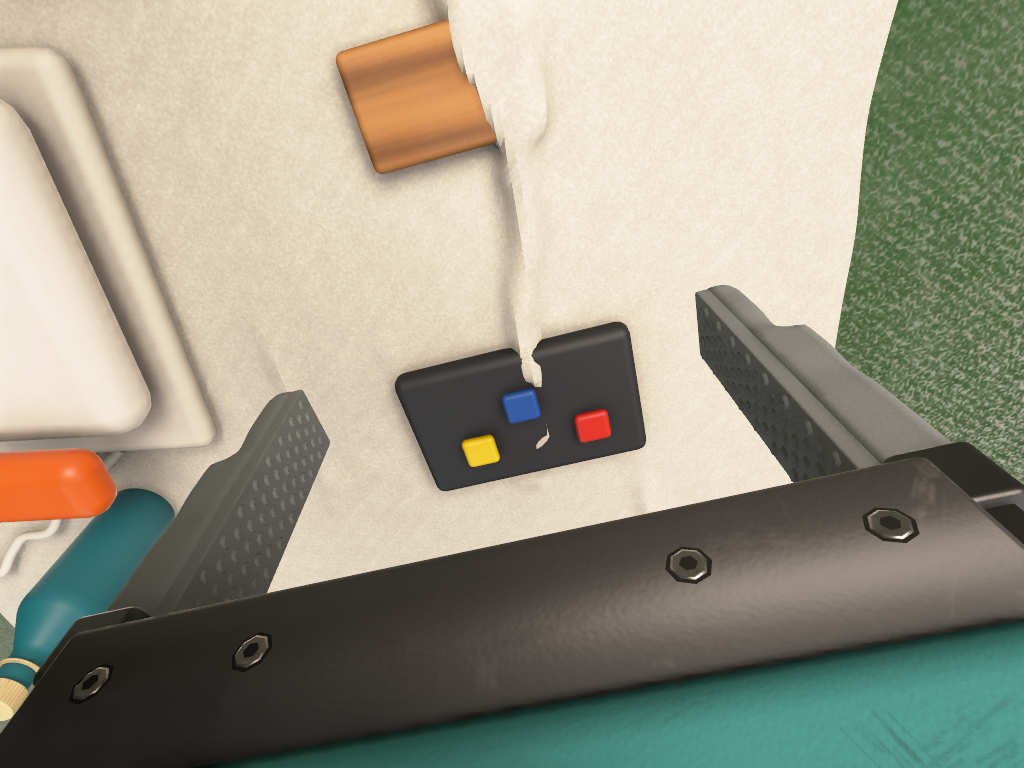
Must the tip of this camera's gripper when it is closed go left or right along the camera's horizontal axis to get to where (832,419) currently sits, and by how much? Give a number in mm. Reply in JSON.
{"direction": "right", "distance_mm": 56}

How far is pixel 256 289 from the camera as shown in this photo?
1.513 ft

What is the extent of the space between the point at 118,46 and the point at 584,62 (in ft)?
1.055

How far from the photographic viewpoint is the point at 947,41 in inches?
15.16

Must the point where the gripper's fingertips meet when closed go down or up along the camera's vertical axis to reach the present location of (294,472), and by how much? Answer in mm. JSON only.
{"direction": "down", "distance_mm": 26}

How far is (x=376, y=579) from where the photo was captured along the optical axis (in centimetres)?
6.7

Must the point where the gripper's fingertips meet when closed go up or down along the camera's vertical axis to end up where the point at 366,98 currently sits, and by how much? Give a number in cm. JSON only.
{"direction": "up", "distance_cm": 19.3}

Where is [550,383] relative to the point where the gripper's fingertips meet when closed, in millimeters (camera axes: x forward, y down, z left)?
(337, 3, -38)

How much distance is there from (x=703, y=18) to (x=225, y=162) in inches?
14.28

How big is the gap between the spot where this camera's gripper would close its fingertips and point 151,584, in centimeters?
9.2

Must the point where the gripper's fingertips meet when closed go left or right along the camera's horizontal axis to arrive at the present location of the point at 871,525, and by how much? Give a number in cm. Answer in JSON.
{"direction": "right", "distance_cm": 4.0}

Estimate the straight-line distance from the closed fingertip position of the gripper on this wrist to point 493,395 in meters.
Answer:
0.342

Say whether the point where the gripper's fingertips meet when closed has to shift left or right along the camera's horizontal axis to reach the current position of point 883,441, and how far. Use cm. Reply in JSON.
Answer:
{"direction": "right", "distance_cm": 5.9}

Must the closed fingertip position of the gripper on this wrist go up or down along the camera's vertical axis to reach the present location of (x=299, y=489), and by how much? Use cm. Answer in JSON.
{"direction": "down", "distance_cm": 3.1}

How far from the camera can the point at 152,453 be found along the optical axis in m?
0.547

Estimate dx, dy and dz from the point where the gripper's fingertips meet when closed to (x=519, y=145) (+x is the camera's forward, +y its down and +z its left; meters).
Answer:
(0.232, -0.167, -0.009)

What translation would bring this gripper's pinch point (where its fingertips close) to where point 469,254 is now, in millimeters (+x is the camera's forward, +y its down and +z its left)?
(299, -105, 33)

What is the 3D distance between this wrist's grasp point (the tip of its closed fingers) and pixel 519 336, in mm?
319

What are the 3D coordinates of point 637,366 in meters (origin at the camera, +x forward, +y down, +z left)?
(0.514, -0.017, -0.120)

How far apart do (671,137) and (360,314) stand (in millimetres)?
293
